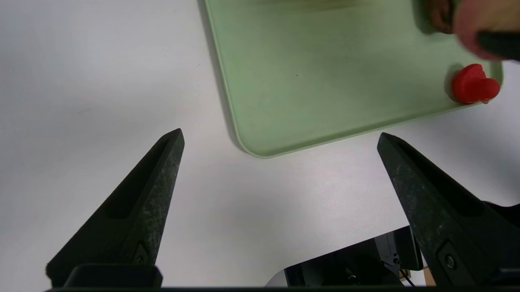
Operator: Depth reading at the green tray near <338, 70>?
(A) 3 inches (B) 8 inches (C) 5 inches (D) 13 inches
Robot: (D)
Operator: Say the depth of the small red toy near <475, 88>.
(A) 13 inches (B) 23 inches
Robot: (A)
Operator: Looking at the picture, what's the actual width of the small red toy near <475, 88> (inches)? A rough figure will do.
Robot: 2 inches
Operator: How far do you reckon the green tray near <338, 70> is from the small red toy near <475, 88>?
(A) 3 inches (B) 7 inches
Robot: (B)
